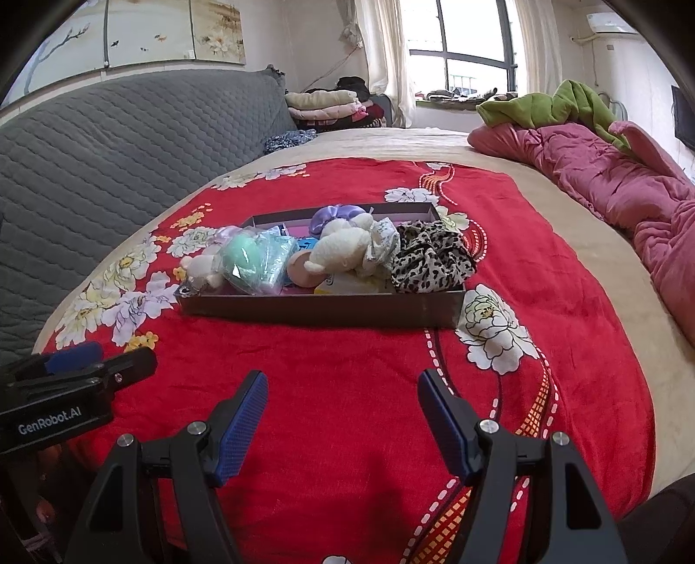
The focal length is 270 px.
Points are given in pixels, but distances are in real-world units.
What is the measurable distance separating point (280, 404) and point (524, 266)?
0.316 metres

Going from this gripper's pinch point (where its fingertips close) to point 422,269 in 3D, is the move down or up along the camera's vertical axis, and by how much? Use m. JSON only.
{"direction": "up", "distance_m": 0.064}

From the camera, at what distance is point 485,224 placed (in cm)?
36.0

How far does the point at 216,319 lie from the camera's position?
263 millimetres

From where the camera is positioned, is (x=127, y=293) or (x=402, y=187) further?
(x=402, y=187)

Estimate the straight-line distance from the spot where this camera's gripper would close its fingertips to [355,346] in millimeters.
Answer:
93

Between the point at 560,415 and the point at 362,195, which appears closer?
the point at 560,415

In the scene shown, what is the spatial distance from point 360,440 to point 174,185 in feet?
3.095

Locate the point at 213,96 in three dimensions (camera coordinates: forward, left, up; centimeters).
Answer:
(81.7, 58.9, 93.0)

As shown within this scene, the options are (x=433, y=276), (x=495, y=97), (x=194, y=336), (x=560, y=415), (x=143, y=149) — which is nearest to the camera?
(x=560, y=415)

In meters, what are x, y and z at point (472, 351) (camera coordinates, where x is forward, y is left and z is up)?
(0.199, -0.104, -0.039)

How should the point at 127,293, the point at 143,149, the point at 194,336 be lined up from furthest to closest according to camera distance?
the point at 143,149 > the point at 127,293 > the point at 194,336

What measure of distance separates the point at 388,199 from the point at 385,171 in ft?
0.594

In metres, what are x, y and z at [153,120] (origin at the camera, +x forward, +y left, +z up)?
(0.556, 0.646, 0.618)

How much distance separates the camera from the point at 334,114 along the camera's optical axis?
153.4cm

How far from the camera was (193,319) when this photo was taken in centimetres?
26.5

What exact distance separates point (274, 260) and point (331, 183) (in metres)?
0.364

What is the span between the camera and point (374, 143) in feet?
3.392

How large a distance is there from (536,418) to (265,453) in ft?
0.619

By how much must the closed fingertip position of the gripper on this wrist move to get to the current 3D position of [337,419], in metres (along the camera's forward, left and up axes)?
(0.049, 0.007, -0.046)

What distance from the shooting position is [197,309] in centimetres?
26.4

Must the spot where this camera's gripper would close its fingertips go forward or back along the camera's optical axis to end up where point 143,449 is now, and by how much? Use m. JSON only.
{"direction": "back", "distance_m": 0.069}

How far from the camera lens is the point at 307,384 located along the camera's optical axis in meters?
0.203

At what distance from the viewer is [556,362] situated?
17.7 cm

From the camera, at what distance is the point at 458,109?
2.055m

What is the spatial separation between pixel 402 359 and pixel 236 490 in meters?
0.160

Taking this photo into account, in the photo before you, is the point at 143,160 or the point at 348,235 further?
the point at 143,160
